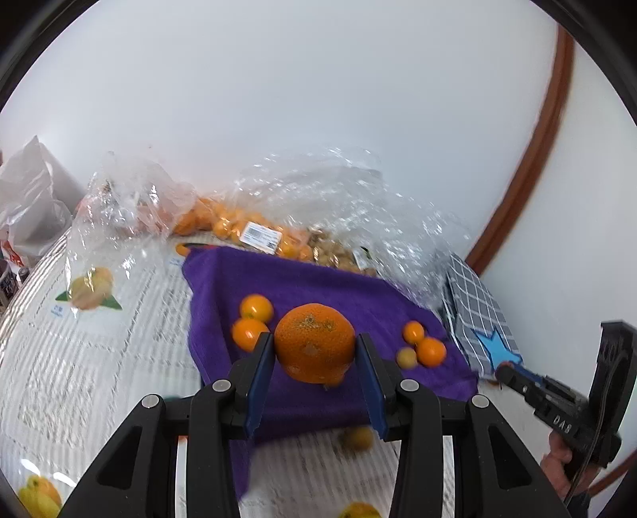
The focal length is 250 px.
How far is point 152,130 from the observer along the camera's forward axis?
30.1 centimetres

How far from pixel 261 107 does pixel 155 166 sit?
0.20 metres

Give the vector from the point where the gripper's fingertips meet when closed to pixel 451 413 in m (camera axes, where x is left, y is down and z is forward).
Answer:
(-0.044, 0.010, -0.070)

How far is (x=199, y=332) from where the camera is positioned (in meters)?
0.17

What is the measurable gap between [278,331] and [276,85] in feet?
1.30

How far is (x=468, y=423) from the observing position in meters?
0.05

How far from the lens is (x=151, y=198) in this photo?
0.688 ft

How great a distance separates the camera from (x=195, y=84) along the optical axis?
276 millimetres

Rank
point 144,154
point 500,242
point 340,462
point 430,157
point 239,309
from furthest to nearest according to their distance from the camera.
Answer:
1. point 500,242
2. point 430,157
3. point 144,154
4. point 239,309
5. point 340,462

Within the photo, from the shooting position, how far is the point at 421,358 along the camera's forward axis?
286mm

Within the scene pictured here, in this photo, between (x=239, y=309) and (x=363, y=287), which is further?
(x=363, y=287)

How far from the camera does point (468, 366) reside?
0.885 feet

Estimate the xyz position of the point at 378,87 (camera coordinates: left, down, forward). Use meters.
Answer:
(-0.113, -0.340, 0.343)

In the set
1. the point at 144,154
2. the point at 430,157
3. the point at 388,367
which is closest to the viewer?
the point at 388,367

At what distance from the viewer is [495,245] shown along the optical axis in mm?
595

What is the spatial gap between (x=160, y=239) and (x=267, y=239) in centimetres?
16.2

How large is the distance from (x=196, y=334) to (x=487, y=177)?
28.15 inches

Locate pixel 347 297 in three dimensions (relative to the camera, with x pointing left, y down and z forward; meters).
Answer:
(-0.045, 0.036, 0.352)

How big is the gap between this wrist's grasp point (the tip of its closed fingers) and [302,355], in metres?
0.03

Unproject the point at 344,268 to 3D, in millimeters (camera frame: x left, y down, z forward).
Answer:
(-46, -7, 398)

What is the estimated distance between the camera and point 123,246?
227 mm

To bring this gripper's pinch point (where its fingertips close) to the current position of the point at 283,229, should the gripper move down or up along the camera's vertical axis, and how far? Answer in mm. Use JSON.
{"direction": "up", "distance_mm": 104}

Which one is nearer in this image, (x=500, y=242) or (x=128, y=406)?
(x=128, y=406)

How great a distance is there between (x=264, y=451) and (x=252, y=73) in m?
0.49

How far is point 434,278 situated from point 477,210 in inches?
13.73

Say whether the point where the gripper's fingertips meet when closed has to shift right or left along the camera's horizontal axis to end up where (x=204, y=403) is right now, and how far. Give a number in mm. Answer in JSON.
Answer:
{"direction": "left", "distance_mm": 35}

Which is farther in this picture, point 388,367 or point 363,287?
point 363,287
